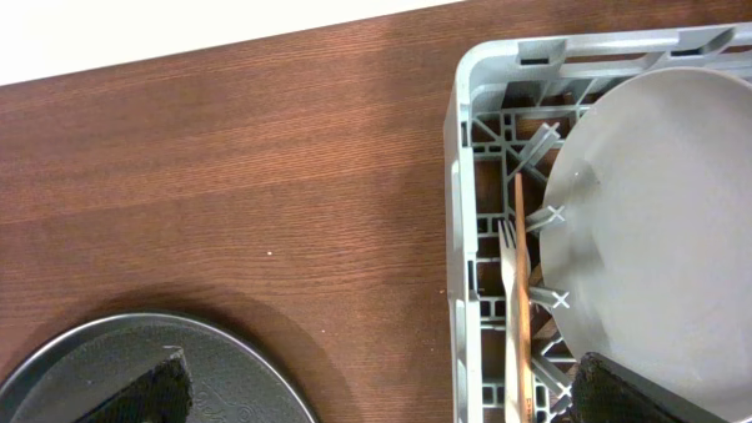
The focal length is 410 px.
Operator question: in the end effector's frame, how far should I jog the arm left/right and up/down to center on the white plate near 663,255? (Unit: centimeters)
right 16.1, down 4.1
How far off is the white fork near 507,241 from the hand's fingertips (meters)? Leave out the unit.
0.247
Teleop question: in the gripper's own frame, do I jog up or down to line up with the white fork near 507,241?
down
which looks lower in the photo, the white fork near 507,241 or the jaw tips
the jaw tips
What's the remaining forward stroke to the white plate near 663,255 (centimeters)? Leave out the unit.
13.1
